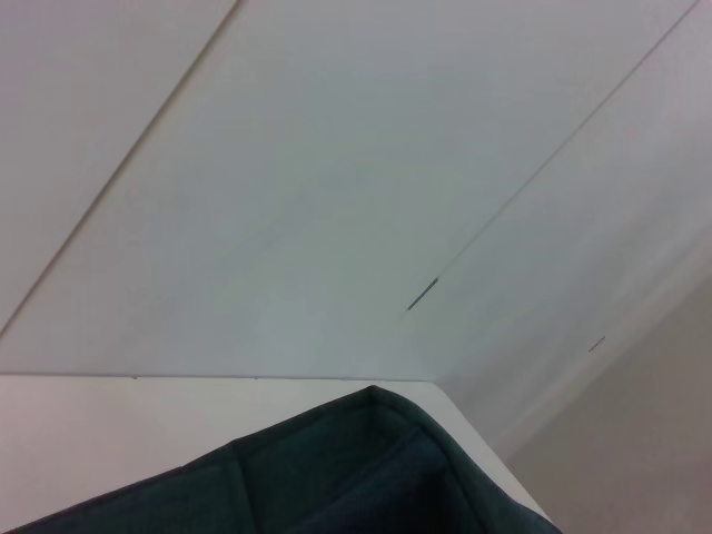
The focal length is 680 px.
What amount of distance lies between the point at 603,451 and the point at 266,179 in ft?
4.61

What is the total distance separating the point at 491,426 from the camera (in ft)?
4.21

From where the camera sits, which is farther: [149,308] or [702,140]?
[702,140]

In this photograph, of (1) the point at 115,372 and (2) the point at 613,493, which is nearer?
(1) the point at 115,372

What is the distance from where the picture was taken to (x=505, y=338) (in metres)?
0.92

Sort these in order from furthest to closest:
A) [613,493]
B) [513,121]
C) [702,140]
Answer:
[613,493] → [702,140] → [513,121]

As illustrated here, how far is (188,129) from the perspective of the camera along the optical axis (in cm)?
34.5

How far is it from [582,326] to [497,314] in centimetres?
35.3

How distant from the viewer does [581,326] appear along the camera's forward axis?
43.81 inches

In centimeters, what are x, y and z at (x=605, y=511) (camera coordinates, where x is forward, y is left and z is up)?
(155.7, -58.3, -54.9)

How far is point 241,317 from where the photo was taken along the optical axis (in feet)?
1.65

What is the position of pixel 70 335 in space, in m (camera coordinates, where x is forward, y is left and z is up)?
(0.407, 0.166, -0.039)

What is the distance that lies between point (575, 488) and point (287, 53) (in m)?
1.50

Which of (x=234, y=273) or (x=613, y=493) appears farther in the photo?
(x=613, y=493)

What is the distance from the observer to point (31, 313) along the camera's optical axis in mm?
375

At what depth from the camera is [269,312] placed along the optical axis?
0.52 m

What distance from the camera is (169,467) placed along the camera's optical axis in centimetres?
43.5

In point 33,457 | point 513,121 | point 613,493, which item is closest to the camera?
point 33,457

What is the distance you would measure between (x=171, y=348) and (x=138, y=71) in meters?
0.23

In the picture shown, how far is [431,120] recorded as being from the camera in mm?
458

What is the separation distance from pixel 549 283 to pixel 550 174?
263mm

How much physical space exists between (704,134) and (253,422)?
60.6 centimetres

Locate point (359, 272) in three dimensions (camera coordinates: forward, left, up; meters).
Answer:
(0.554, -0.009, -0.001)
